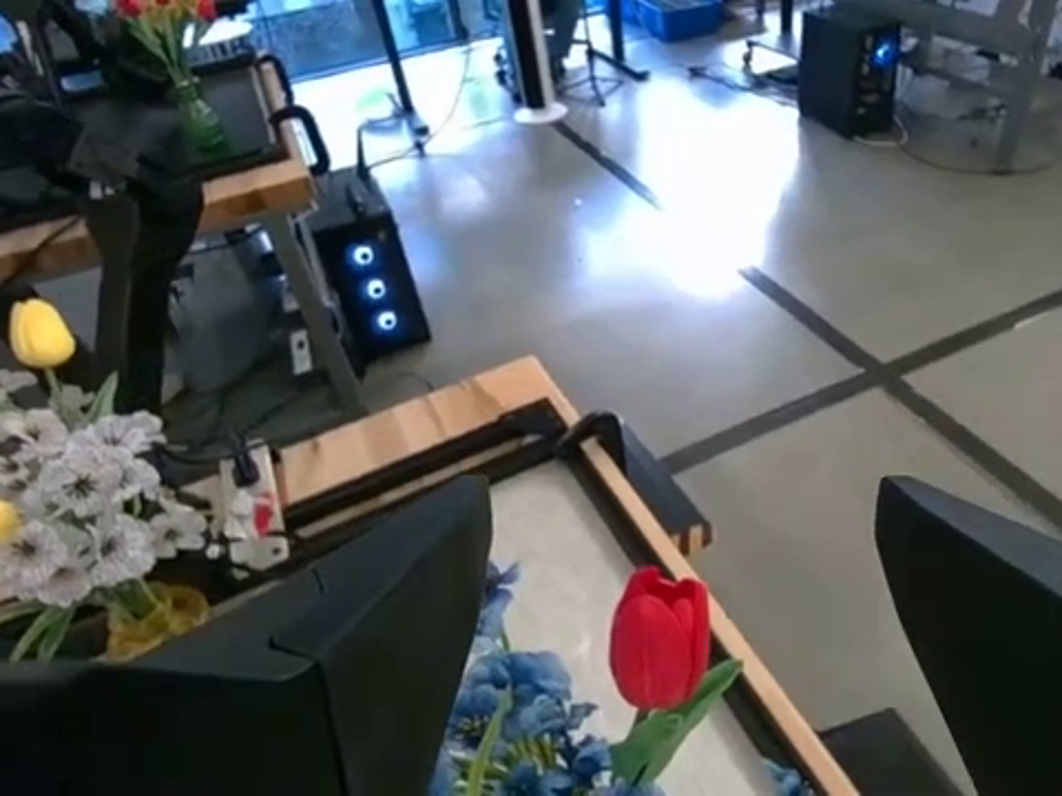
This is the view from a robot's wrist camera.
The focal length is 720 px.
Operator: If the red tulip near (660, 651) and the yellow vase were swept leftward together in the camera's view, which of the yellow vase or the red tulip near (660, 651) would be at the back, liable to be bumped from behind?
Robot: the red tulip
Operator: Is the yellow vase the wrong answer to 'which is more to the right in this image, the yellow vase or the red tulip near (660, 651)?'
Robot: yes
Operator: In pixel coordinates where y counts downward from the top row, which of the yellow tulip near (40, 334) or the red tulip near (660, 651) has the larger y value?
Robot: the red tulip
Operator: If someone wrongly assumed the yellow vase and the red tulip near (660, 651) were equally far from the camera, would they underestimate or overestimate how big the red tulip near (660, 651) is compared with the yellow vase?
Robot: overestimate
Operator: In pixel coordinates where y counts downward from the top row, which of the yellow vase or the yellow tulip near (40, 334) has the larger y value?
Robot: the yellow vase
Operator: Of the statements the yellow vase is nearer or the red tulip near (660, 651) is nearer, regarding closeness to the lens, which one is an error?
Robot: the yellow vase is nearer
